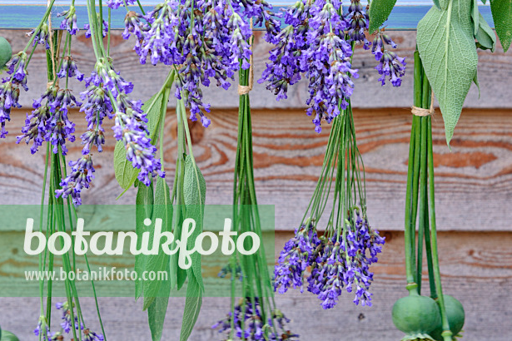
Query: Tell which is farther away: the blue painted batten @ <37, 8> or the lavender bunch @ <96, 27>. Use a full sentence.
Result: Of the blue painted batten @ <37, 8> and the lavender bunch @ <96, 27>, the more remote from the camera is the blue painted batten.
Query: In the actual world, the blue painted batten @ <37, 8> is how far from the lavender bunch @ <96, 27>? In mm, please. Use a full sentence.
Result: The actual distance between the blue painted batten @ <37, 8> and the lavender bunch @ <96, 27> is close to 152 millimeters.
